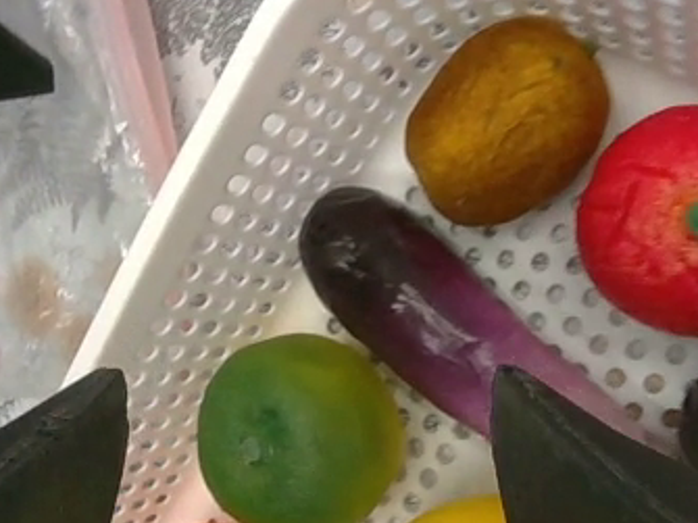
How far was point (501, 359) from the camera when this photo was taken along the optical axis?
9.95 inches

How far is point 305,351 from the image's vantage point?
0.28 meters

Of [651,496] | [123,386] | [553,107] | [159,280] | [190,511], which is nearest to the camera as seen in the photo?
[651,496]

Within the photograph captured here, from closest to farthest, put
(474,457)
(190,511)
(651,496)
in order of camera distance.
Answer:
(651,496) → (474,457) → (190,511)

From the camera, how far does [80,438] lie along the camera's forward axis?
11.8 centimetres

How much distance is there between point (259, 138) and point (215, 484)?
12.1 cm

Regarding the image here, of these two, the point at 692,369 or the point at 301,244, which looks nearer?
the point at 692,369

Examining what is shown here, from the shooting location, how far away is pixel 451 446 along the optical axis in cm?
30.0

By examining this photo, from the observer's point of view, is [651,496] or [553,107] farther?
[553,107]

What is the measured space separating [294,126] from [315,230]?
0.119 ft

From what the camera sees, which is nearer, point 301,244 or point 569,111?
point 569,111

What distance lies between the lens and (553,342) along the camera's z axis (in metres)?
0.28

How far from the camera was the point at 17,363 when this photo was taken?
415 millimetres

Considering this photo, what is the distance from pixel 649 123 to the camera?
222mm

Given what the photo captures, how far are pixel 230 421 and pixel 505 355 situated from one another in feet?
0.31

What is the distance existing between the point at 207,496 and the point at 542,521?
258mm

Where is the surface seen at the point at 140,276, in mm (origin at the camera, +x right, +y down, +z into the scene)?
(-68, 5, 262)

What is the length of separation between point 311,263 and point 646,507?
0.20 meters

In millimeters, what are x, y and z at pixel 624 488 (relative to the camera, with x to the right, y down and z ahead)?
(30, 25, 90)

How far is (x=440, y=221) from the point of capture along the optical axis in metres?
0.30

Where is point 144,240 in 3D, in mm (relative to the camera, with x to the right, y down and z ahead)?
(-66, -7, 261)

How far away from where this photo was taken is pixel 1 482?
8.9 cm
